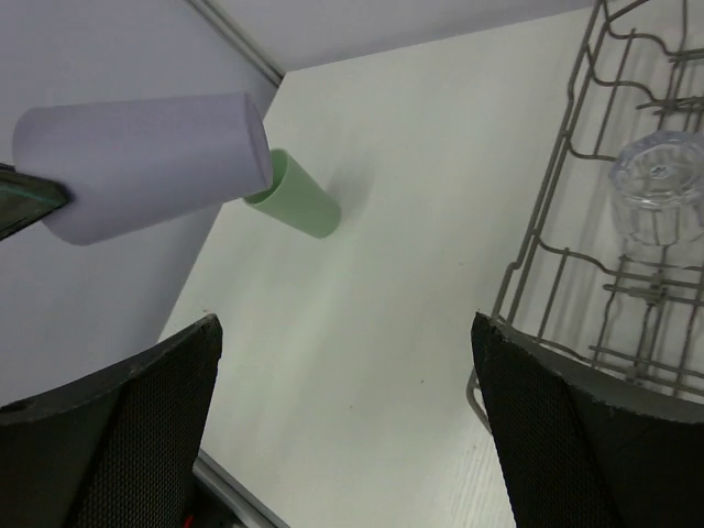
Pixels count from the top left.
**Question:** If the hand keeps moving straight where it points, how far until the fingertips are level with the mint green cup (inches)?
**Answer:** 13.7

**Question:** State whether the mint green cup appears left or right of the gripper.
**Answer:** left

